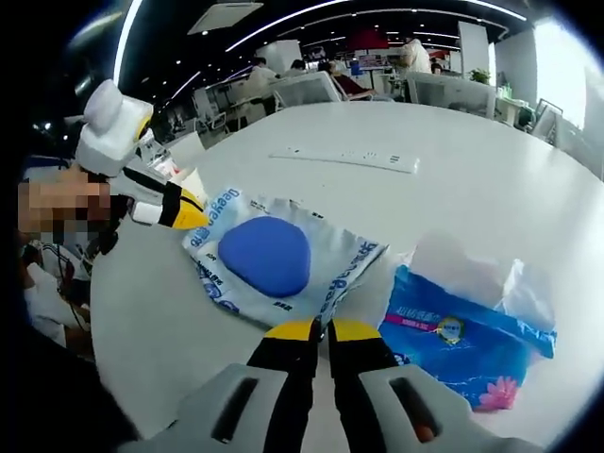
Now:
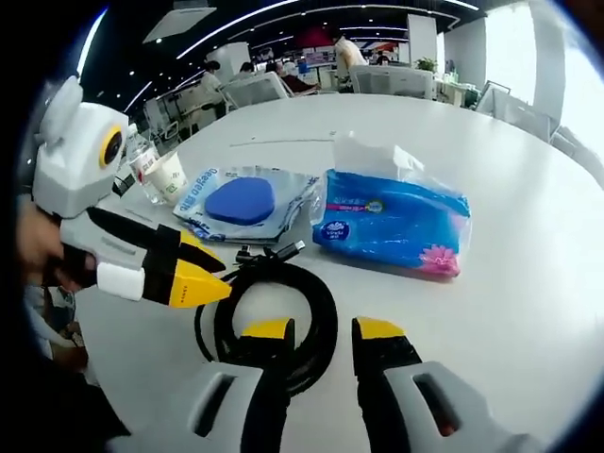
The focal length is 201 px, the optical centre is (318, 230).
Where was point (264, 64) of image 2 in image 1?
[316, 63]
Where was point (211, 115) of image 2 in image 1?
[261, 110]
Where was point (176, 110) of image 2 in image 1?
[225, 101]
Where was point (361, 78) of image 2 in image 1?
[420, 88]
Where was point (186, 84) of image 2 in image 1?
[236, 76]
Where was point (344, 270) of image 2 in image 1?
hidden
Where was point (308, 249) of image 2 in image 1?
hidden
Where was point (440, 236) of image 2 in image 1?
[511, 370]
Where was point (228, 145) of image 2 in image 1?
[267, 155]
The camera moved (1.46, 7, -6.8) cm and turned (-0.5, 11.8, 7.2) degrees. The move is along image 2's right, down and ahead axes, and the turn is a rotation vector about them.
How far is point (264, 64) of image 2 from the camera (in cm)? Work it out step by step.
Match in image 1: (316, 63)
Lens distortion: too large to triangulate
Depth ≈ 257.3 cm
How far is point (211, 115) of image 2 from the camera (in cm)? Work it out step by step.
Match in image 1: (261, 110)
Lens distortion: too large to triangulate
Depth ≈ 321.2 cm
